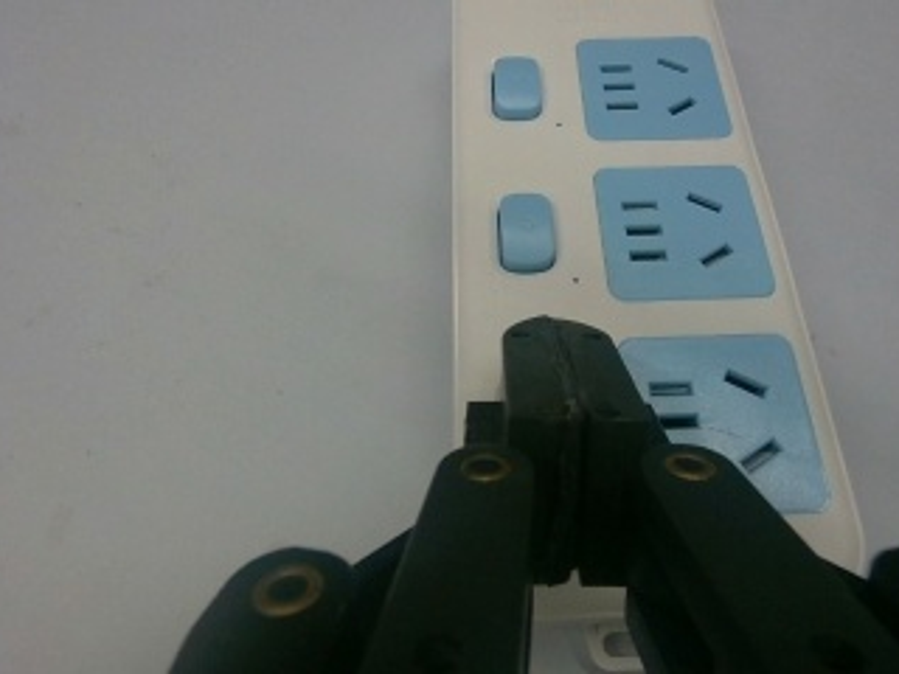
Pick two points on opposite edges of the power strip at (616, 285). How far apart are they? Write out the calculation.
Actual span ≈ 6.9 cm
Opposite edges: (457, 287), (792, 283)
Apparent span = √((792 - 457)² + (287 - 283)²) = 335 px
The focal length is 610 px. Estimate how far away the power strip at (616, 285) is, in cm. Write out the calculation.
Depth = focal length × actual span / apparent span = 610 × 6.9 / 335 = 12.6 cm
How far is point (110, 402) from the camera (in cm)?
14.3
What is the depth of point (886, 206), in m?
0.171
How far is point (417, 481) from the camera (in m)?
0.136
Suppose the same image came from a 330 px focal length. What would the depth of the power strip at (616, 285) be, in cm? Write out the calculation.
Depth = focal length × actual span / apparent span = 330 × 6.9 / 335 = 6.8 cm
